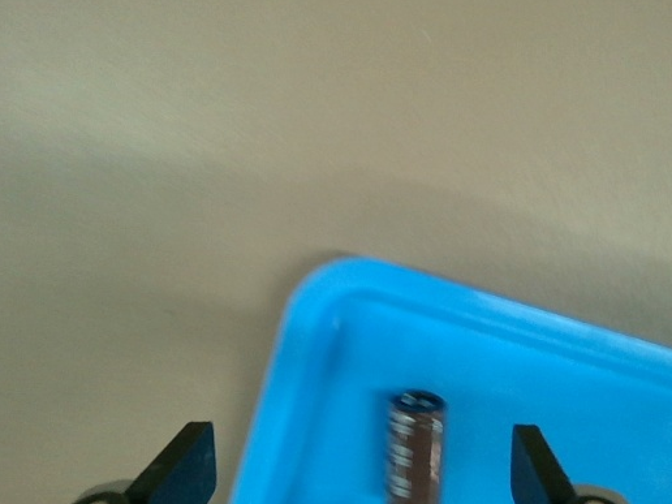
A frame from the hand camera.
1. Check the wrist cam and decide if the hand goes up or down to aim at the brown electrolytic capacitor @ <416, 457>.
Camera frame says down.
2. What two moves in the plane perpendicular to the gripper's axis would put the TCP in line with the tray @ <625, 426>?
Go 0.138 metres to the right and 0.039 metres down.
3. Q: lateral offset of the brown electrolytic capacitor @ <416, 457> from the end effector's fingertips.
Should be 0.021 metres to the right.
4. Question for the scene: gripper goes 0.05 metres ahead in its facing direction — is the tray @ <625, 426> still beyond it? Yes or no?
yes
